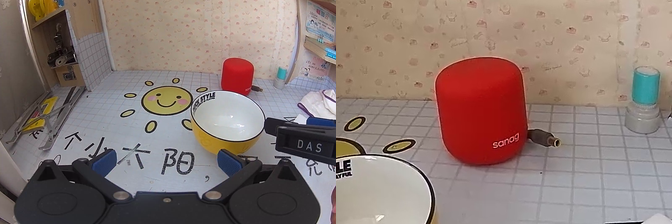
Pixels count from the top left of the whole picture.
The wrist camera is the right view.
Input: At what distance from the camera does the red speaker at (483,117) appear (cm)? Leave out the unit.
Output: 32.1
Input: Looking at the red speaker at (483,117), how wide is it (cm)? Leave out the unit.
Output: 7.6
